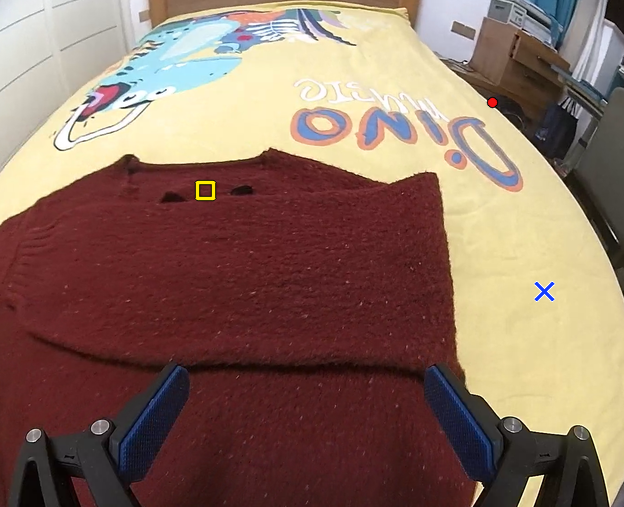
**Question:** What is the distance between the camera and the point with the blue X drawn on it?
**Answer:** 22.0 cm.

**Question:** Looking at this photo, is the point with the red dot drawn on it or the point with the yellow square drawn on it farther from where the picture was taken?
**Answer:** The point with the red dot drawn on it.

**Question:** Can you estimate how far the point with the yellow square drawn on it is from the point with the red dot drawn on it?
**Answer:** 166.9 cm.

